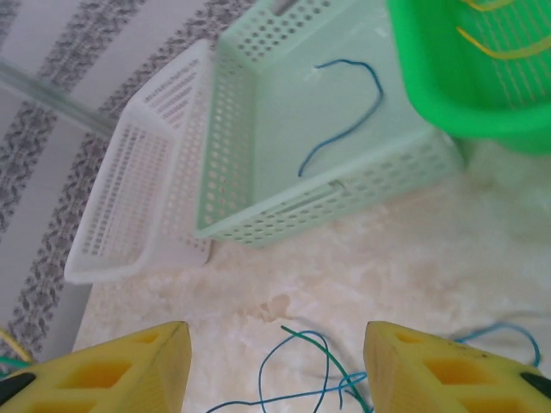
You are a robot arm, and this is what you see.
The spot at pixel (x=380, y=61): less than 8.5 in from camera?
no
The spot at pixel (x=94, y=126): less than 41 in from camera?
yes
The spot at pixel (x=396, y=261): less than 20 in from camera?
yes
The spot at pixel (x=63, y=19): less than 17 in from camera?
no
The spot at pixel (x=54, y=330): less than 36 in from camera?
yes
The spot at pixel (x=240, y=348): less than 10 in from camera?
no
